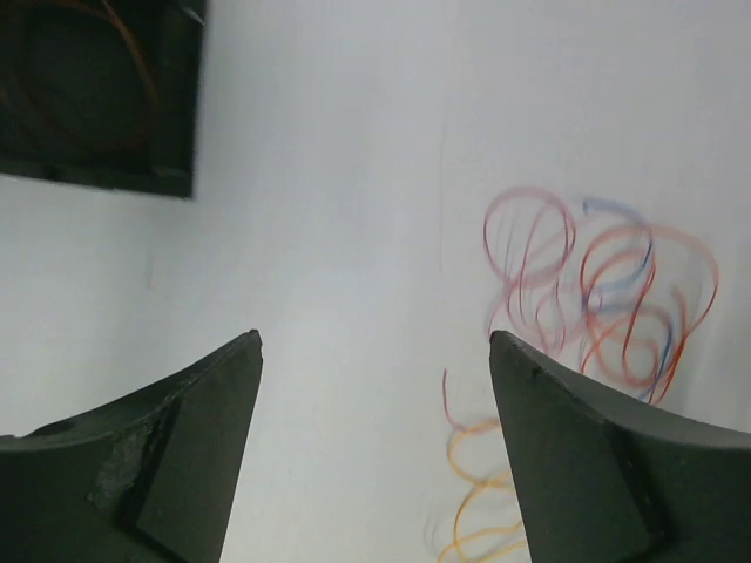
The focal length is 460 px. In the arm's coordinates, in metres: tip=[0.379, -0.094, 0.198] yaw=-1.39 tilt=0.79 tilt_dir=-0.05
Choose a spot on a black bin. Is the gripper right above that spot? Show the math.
Black bin: pixel (100, 100)
Going straight down, the gripper lands at: (317, 280)
Gap right in the image ≈ -0.135 m
Gap up in the image ≈ 0.119 m
Image right, in the arm's axes = (cos(yaw), sin(yaw)) = (cos(-1.39), sin(-1.39)) = (0.180, -0.984)
Image up, in the arm's axes = (-sin(yaw), cos(yaw)) = (0.984, 0.180)
Move = gap right × image right + gap up × image up = -0.135 × (0.180, -0.984) + 0.119 × (0.984, 0.180) = (0.093, 0.154) m
Goal = tip + move = (0.379, -0.094) + (0.093, 0.154) = (0.472, 0.060) m
Distance to move = √(0.093² + 0.154²) = 0.180 m
Lined up (within 0.02 m)? 0.180 ≥ 0.02, so no
